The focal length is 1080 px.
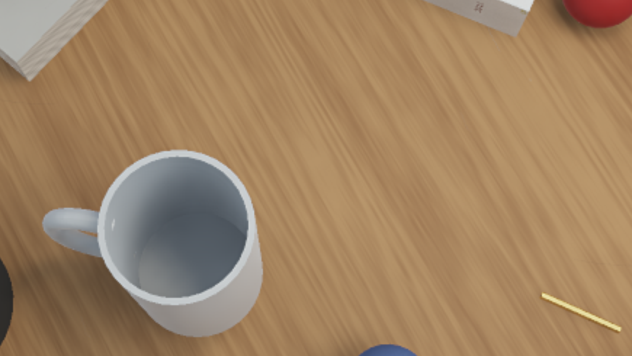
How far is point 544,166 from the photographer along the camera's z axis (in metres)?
0.602

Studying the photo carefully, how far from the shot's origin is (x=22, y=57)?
0.582 m

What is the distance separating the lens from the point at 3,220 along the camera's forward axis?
58.8cm

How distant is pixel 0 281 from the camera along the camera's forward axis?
0.554m
